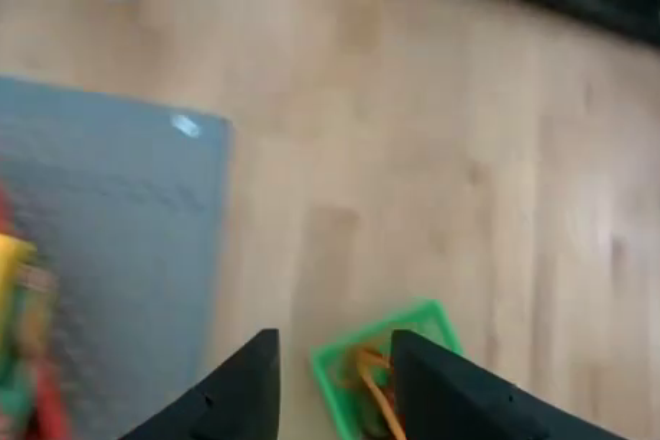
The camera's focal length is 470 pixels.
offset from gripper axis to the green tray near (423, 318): right 103 mm, then down 132 mm
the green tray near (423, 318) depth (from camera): 414 mm
